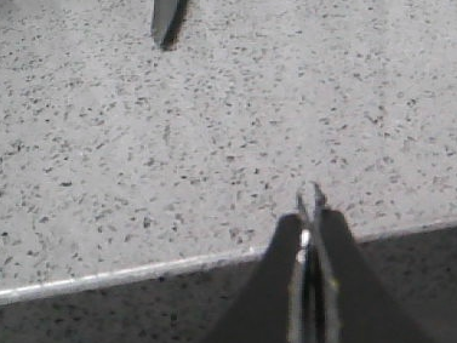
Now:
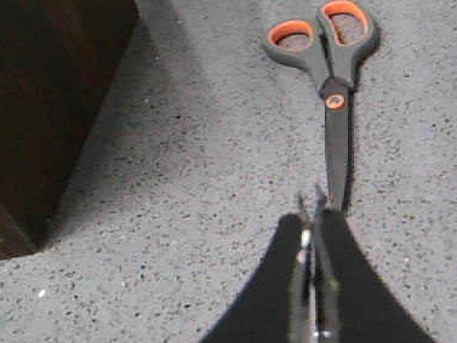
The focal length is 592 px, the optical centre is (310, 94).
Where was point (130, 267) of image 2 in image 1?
out of view
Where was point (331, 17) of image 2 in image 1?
out of view
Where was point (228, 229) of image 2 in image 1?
[24, 65]
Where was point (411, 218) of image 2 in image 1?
[243, 50]
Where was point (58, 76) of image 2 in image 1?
out of view
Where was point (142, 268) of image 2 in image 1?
out of view
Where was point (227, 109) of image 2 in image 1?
out of view
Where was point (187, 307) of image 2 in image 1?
out of view
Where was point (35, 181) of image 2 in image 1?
out of view
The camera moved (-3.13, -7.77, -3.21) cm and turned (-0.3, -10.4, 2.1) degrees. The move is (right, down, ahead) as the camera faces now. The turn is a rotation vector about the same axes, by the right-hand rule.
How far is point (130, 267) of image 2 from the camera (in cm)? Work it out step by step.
Same point in image 1: out of view, so can't triangulate
Depth by eye ≈ 29.2 cm
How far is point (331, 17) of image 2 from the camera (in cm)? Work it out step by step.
Same point in image 1: out of view, so can't triangulate
Depth by eye ≈ 44.5 cm
